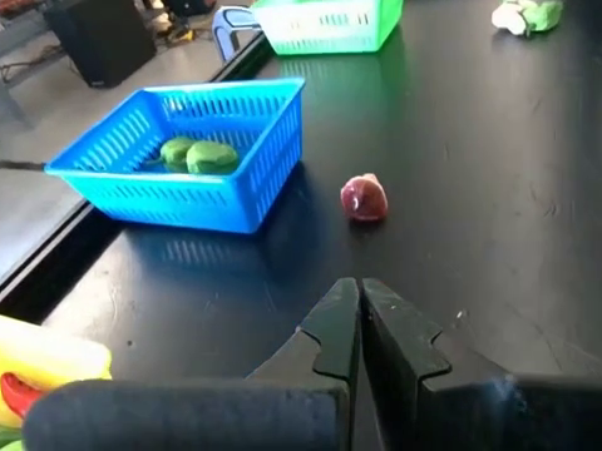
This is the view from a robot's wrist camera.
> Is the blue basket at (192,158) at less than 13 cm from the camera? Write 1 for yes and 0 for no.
0
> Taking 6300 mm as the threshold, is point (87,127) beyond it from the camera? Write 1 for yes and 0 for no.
0
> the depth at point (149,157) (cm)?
34.6 cm, roughly.
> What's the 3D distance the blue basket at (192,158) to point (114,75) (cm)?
It's about 339.7 cm.
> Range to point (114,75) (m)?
That's 3.215 m.
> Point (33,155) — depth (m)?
The depth is 2.643 m.
